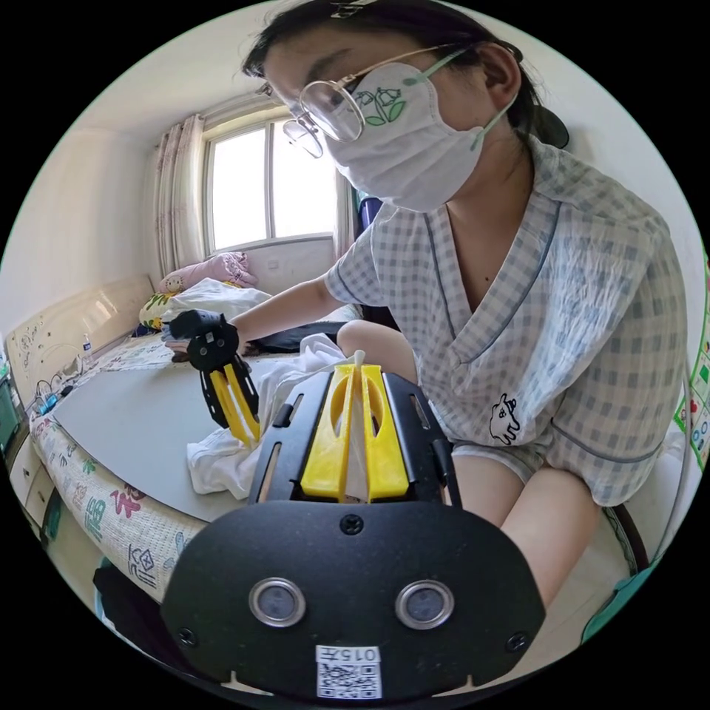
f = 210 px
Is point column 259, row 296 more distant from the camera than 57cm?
yep

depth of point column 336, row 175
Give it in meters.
1.36m

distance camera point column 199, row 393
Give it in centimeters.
49cm

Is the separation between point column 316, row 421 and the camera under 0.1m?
yep

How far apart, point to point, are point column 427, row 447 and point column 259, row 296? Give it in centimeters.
99cm

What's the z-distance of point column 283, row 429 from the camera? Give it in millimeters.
80mm

